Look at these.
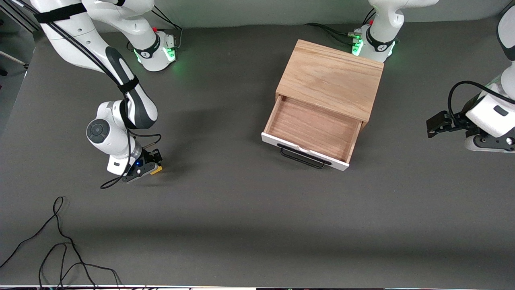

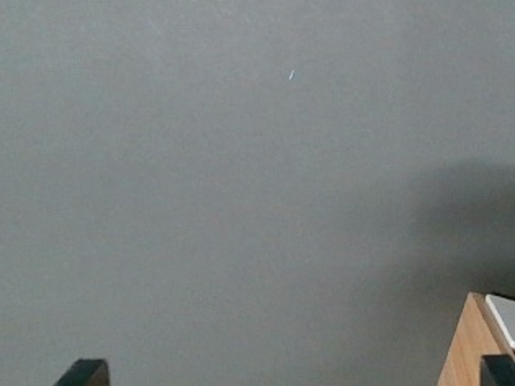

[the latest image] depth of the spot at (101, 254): 24 inches
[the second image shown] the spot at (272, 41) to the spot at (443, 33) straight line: 6 inches
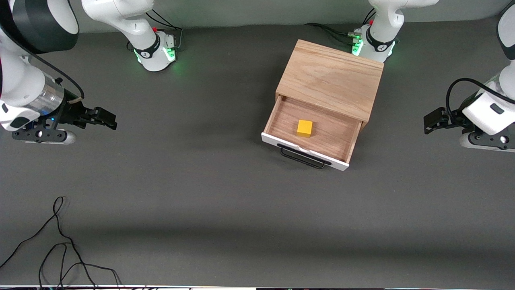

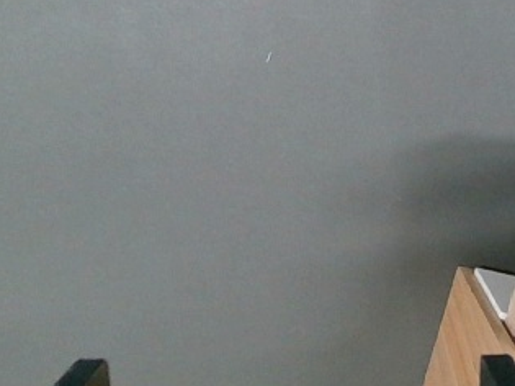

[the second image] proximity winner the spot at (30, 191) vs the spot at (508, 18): The spot at (508, 18)
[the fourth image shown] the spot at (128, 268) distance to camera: 24 inches
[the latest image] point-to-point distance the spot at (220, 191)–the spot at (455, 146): 8 inches
